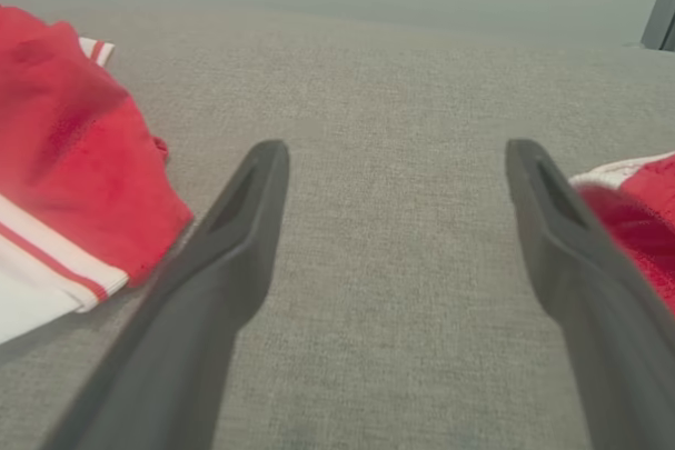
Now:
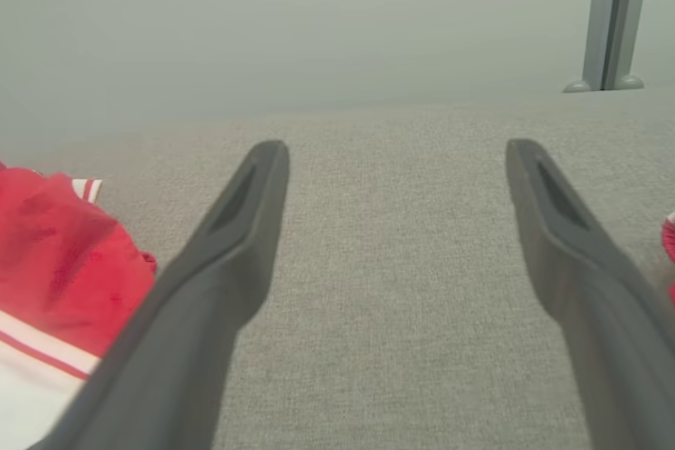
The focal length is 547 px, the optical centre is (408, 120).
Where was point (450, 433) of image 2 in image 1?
[515, 423]
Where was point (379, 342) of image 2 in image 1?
[430, 293]
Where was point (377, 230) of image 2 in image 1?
[432, 159]
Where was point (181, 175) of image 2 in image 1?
[205, 58]
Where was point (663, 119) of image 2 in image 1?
out of view
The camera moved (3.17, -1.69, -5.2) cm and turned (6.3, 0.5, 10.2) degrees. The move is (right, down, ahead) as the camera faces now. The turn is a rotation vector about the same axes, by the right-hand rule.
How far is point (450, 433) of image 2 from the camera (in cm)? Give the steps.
Match in image 1: (515, 423)
Lens distortion: small
Corrected for the turn = (515, 423) rotated by (-6.3, -0.5, -10.2) degrees = (578, 480)
Shift in x = 578 - 450 = 128 px
Pixels from centre = 578 - 408 = 170 px
Depth = (focal length × move right - pixels from centre × move ahead) / shift = (547 × 3.17 - 170 × (-5.2)) / 128 = (1733.99 - (-884)) / 128 = 2617.99 / 128 = 20.5 cm
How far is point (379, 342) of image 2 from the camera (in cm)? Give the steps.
Match in image 1: (430, 293)
Lens distortion: small
Corrected for the turn = (430, 293) rotated by (-6.3, -0.5, -10.2) degrees = (463, 355)
Shift in x = 463 - 379 = 84 px
Pixels from centre = 463 - 408 = 55 px
Depth = (focal length × move right - pixels from centre × move ahead) / shift = (547 × 3.17 - 55 × (-5.2)) / 84 = (1733.99 - (-286)) / 84 = 2019.99 / 84 = 24.0 cm
